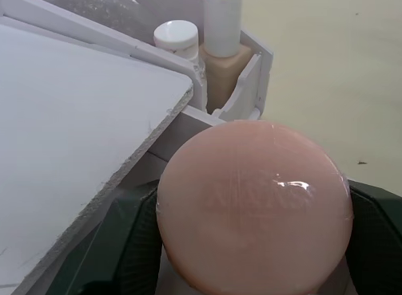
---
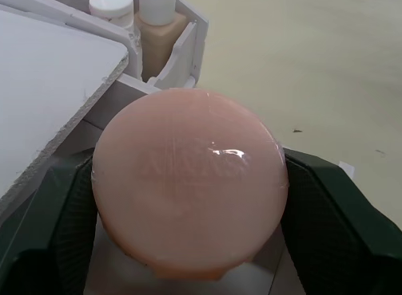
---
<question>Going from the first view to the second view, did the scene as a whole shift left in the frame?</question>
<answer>yes</answer>
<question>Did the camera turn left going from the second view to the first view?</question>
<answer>yes</answer>
